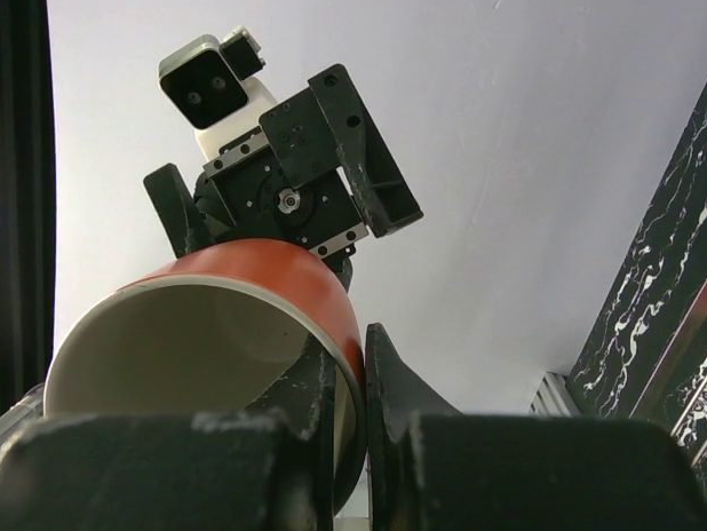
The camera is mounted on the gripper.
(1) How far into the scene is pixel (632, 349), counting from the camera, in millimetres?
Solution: approximately 575 mm
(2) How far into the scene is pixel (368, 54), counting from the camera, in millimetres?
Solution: approximately 647 mm
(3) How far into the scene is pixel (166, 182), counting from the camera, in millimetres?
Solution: approximately 267 mm
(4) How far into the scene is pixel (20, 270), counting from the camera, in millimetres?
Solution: approximately 2236 mm
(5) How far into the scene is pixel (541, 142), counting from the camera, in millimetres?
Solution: approximately 663 mm
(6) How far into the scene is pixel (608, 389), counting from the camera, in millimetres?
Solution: approximately 604 mm
